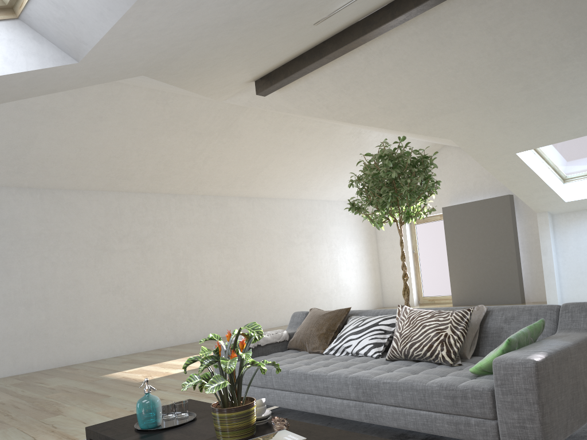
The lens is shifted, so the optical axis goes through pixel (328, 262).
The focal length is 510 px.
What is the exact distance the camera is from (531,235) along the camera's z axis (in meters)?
10.4

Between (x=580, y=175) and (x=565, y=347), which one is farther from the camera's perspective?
(x=580, y=175)

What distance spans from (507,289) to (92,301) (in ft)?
25.8

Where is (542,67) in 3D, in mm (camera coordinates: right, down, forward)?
(2415, -2196, 5747)

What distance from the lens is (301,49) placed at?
582 centimetres

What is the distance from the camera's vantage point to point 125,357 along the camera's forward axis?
822cm

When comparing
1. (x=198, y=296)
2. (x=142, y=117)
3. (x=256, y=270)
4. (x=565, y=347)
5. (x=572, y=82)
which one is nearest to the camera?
(x=565, y=347)

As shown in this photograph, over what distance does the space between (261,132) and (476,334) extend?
646cm

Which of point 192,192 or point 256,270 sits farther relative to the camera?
point 256,270

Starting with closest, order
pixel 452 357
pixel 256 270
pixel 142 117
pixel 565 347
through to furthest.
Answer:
pixel 565 347 < pixel 452 357 < pixel 142 117 < pixel 256 270

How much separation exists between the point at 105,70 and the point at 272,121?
16.2 feet

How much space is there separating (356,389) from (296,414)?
99 centimetres

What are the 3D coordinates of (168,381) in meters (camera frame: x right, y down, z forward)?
(-1.77, 1.31, 5.60)

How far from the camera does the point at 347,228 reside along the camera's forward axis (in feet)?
41.4

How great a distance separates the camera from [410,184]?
12.5ft

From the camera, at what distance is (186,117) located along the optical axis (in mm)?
7555

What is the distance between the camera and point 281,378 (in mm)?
3311

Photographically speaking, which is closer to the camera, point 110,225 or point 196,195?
point 110,225

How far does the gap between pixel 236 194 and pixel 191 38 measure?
22.0ft

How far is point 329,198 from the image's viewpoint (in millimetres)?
12155

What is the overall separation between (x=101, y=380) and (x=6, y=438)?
2322 mm

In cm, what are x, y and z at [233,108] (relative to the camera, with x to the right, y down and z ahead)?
(-145, -234, 775)

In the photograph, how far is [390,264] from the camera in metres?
13.1
